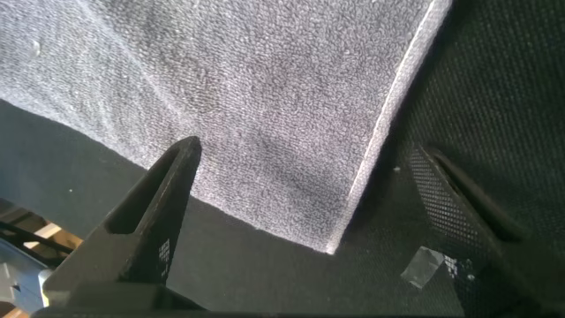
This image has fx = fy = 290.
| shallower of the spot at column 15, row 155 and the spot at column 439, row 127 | the spot at column 439, row 127 |
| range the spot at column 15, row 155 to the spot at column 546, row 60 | 44.6 cm |
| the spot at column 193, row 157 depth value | 11.8 cm |
